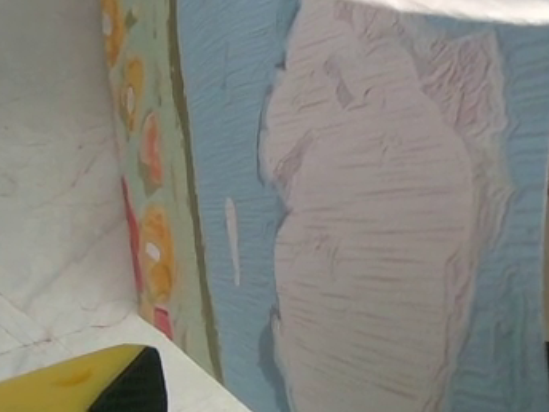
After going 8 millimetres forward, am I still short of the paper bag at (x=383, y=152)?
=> yep
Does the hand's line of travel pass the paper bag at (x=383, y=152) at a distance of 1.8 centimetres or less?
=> nope
